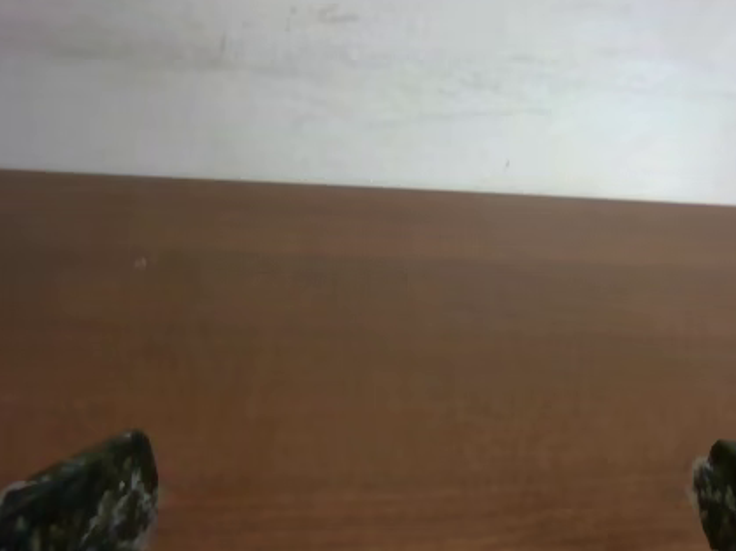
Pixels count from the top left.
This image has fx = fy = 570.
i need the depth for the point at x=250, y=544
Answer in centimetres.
27.1 centimetres.

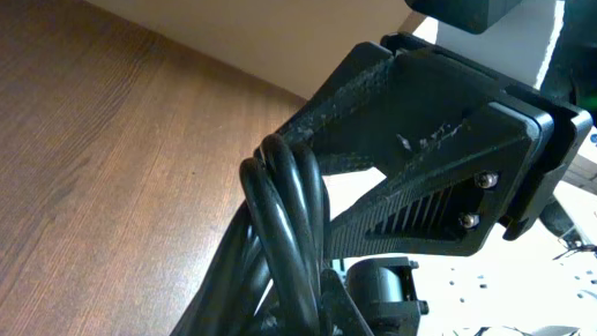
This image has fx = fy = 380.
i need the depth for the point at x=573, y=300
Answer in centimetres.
33.3 centimetres.

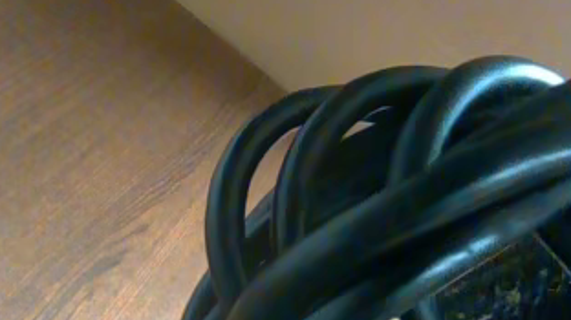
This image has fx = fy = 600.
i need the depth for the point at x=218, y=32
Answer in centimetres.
84.5 centimetres.

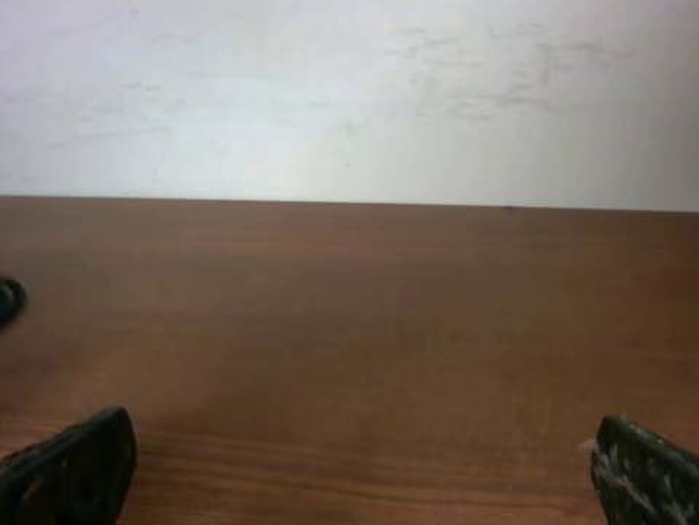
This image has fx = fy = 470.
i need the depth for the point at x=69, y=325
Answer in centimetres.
42.0 centimetres.

